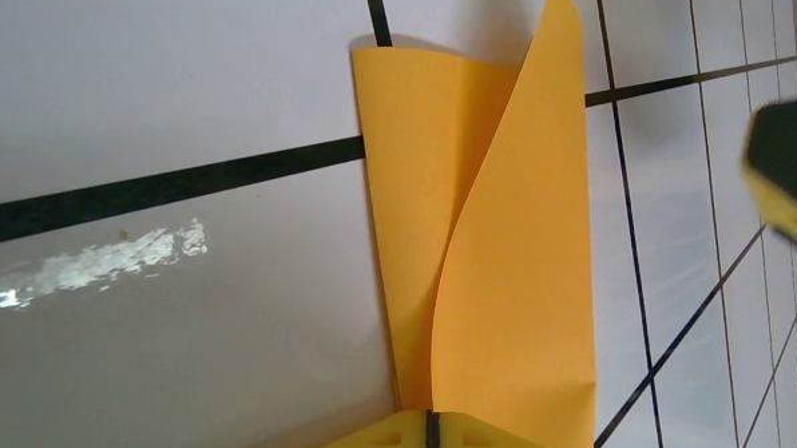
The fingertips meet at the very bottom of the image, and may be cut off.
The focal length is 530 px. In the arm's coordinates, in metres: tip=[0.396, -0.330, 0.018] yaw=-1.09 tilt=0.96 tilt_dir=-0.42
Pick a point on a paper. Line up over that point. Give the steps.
Paper: pixel (476, 143)
Where the gripper would land: (401, 431)
Error right in the image ≈ 0.019 m
Error up in the image ≈ 0.058 m
Image right, in the arm's axes = (cos(yaw), sin(yaw)) = (cos(-1.09), sin(-1.09)) = (0.462, -0.887)
Image up, in the arm's axes = (-sin(yaw), cos(yaw)) = (0.887, 0.462)
Move = error right × image right + error up × image up = 0.019 × (0.462, -0.887) + 0.058 × (0.887, 0.462) = (0.060, 0.010) m
Target = tip + move = (0.396, -0.330) + (0.060, 0.010) = (0.456, -0.320) m
Length of the move = √(0.060² + 0.010²) = 0.061 m
Already lined up (within 0.02 m)? 0.061 ≥ 0.02, so no
